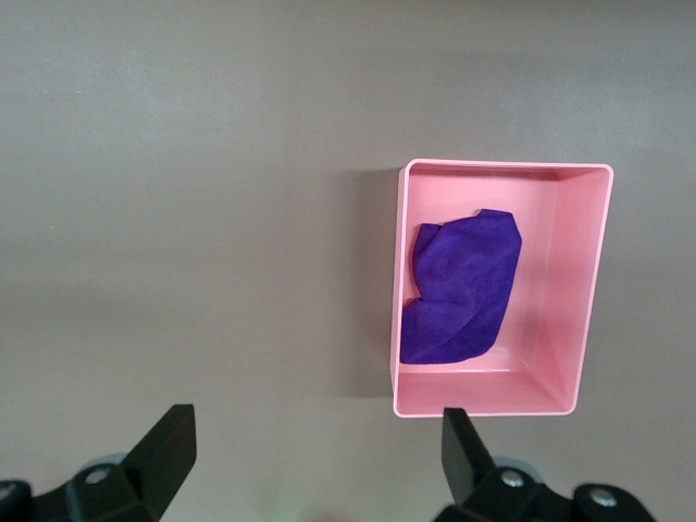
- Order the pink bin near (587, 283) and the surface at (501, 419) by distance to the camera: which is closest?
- The pink bin near (587, 283).
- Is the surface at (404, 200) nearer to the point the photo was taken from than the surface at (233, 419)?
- Yes.
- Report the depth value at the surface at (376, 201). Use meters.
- Approx. 0.571m.
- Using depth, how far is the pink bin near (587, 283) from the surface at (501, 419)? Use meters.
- Approx. 0.265m.
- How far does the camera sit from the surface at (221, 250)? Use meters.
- Approx. 0.574m.
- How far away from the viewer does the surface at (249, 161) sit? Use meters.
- Approx. 0.550m.
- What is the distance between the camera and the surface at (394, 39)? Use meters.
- Approx. 0.525m.
